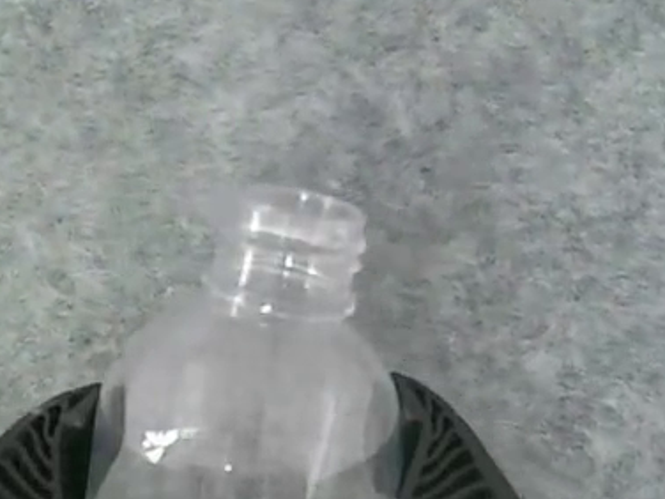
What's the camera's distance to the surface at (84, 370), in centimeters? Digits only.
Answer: 19.3
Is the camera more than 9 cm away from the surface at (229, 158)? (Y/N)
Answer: Y.
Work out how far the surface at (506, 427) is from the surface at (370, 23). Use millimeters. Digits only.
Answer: 111
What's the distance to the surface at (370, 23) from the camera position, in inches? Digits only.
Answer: 8.8
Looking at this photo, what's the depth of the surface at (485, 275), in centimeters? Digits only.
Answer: 20.7
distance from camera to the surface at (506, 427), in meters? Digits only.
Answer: 0.198
